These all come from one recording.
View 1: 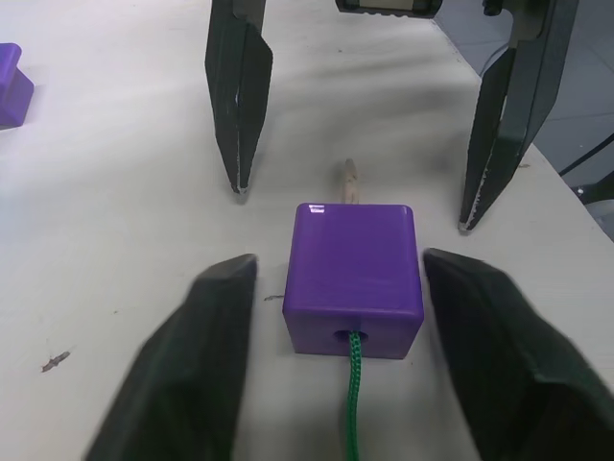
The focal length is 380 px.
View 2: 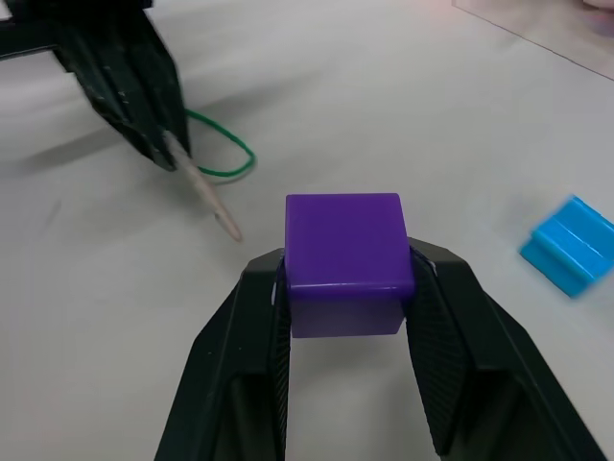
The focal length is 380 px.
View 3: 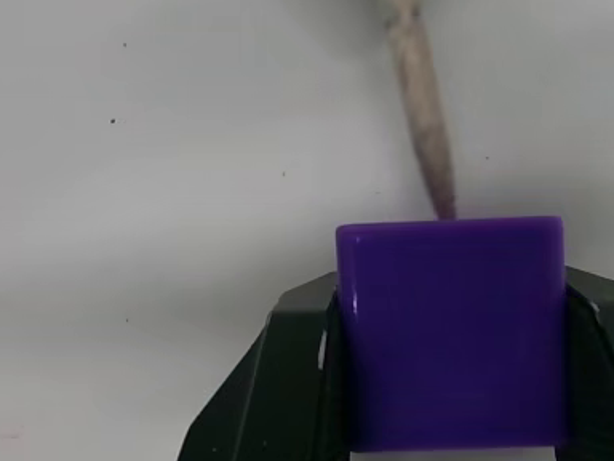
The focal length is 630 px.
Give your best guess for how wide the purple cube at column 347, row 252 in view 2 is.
About 0.028 m.
